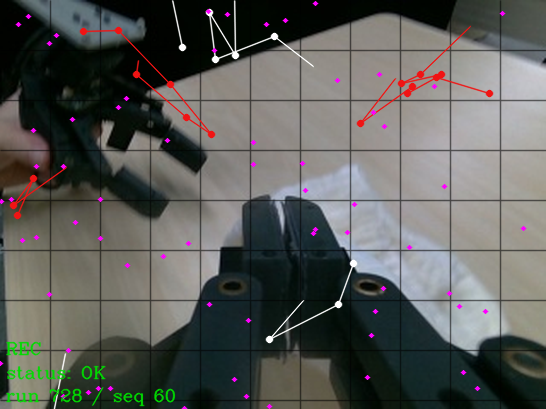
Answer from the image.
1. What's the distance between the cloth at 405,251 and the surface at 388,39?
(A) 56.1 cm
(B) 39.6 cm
B
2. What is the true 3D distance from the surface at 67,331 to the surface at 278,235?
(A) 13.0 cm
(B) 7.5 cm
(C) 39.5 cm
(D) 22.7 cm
D
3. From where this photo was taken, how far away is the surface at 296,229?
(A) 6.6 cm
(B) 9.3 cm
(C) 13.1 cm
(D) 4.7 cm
B
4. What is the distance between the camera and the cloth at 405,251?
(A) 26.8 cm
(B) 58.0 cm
A
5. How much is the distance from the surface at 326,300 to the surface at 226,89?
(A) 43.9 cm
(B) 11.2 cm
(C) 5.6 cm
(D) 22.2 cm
A
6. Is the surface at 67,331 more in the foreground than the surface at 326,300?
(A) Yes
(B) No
B
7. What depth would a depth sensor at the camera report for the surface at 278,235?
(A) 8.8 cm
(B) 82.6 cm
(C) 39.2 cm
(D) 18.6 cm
A
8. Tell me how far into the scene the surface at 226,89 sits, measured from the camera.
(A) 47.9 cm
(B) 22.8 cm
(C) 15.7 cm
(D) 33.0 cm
A
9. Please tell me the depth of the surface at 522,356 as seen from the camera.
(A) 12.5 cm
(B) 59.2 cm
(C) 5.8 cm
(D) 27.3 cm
C
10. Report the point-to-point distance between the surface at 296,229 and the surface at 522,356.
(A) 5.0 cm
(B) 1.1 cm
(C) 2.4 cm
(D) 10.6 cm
A
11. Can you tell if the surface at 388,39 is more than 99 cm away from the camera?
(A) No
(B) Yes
A
